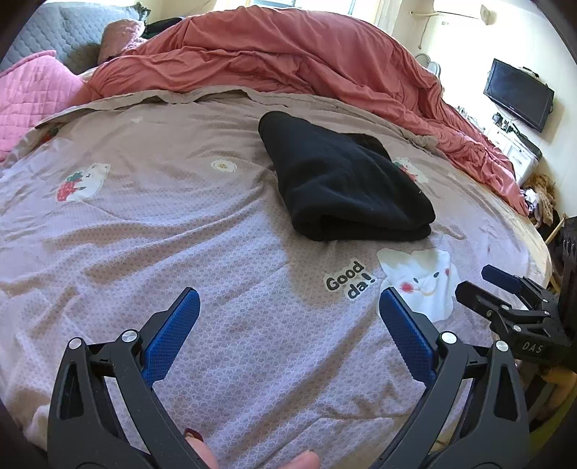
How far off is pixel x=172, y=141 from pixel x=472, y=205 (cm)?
64.5 centimeters
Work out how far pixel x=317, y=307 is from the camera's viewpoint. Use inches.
6.2 inches
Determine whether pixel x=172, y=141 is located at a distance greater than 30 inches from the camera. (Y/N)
N
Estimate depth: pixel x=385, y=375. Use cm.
12.2 centimeters
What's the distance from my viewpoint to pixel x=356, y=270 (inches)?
7.7 inches
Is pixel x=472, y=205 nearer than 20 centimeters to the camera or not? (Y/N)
N
